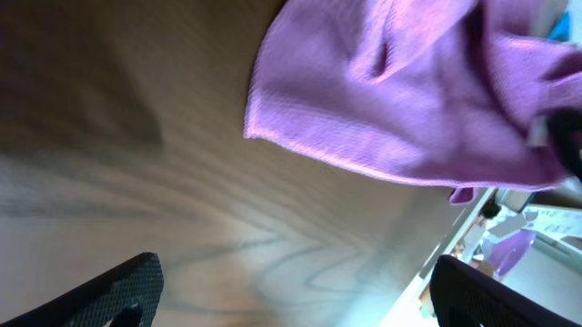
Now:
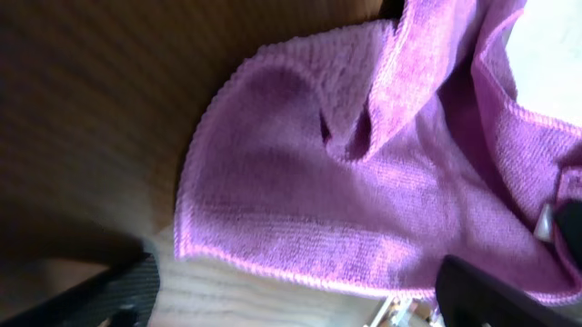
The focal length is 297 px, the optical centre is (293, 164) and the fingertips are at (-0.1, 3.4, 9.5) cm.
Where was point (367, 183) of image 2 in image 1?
[383, 101]
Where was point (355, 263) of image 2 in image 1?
[368, 153]
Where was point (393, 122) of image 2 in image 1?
[410, 48]
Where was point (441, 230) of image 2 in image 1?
[443, 141]
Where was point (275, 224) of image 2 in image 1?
[311, 120]
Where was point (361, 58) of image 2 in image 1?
out of view
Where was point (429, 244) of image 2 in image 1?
[431, 151]
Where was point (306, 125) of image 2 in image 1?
[335, 50]
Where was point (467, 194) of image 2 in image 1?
[469, 114]
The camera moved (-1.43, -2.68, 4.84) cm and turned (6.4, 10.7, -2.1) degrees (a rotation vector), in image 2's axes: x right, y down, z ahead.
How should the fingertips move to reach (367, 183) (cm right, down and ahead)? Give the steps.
Same point in image 1: (383, 101)
Lens distortion: small
Corrected for the turn = (383, 101) rotated by (-6.4, -10.7, 2.1) degrees = (326, 139)
Disparity in y = 139 - 183 = -44 px
Pixels from centre = 139 - 164 = -25 px
Depth = (focal length * move down - pixels from centre * move ahead) / disparity = (297 * (-2.68) - (-25) * 4.84) / (-44) = (-795.96 - (-121)) / (-44) = -674.96 / (-44) = 15.3 cm
Right of the camera = (x - centre x) * depth / focal length = (367 - 293) * 15.3 / 297 = 3.8 cm
Down from the camera = (y - centre y) * depth / focal length = (183 - 164) * 15.3 / 297 = 1.0 cm
Offset = (right, down, depth) - fingertips = (3.8, 1.0, 15.3) - (-0.1, 3.4, 9.5) = (3.9, -2.4, 5.8) cm
Between the fingers? no
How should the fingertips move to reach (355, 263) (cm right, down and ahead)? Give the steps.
Same point in image 1: (368, 153)
Lens distortion: small
Corrected for the turn = (368, 153) rotated by (-6.4, -10.7, 2.1) degrees = (311, 188)
Disparity in y = 188 - 263 = -75 px
Pixels from centre = 188 - 164 = 24 px
Depth = (focal length * move down - pixels from centre * move ahead) / disparity = (297 * (-2.68) - 24 * 4.84) / (-75) = (-795.96 - 116.16) / (-75) = -912.12 / (-75) = 12.2 cm
Right of the camera = (x - centre x) * depth / focal length = (355 - 293) * 12.2 / 297 = 2.5 cm
Down from the camera = (y - centre y) * depth / focal length = (263 - 164) * 12.2 / 297 = 4.1 cm
Offset = (right, down, depth) - fingertips = (2.5, 4.1, 12.2) - (-0.1, 3.4, 9.5) = (2.6, 0.7, 2.7) cm
Between the fingers? no
